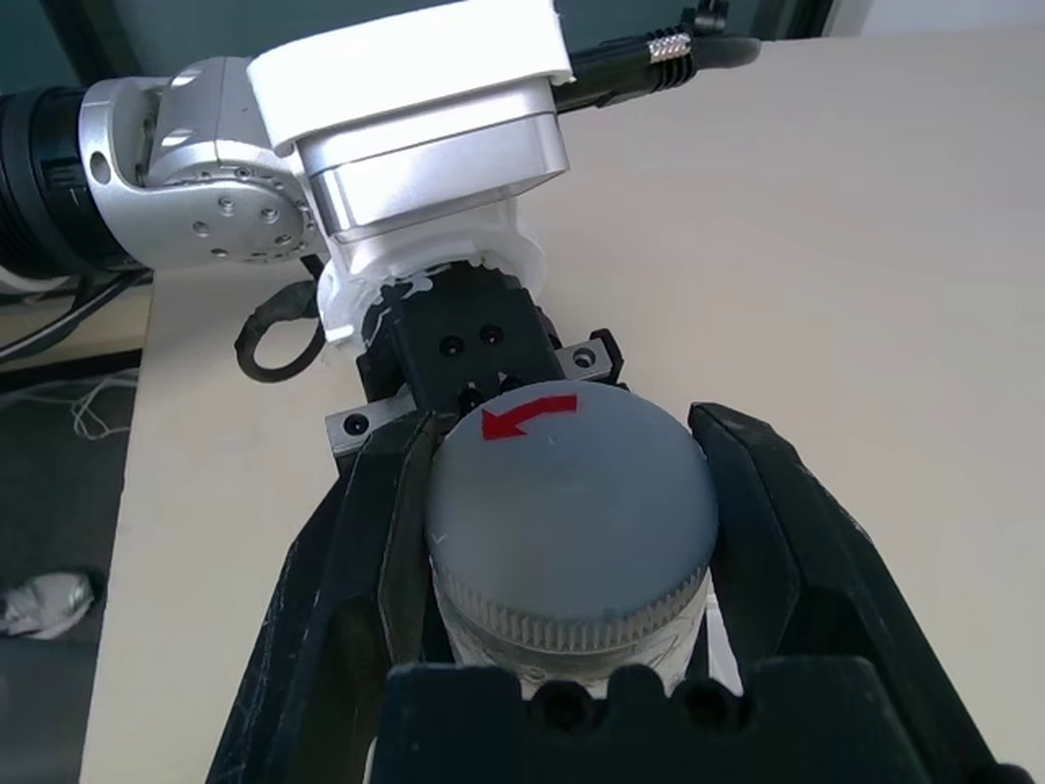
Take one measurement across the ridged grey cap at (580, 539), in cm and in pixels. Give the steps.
Real span ≈ 4.5 cm
Endpoints: (428, 539), (715, 539)
Span in the image = 715 − 428 = 287 px
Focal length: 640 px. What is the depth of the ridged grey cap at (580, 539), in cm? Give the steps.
Depth = focal length × real span / span in the image = 640 × 4.5 / 287 = 10.0 cm
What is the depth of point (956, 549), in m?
0.299
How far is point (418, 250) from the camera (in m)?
0.161
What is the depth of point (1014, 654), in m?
0.266
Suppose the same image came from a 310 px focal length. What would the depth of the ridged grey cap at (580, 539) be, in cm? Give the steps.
Depth = focal length × real span / span in the image = 310 × 4.5 / 287 = 4.9 cm
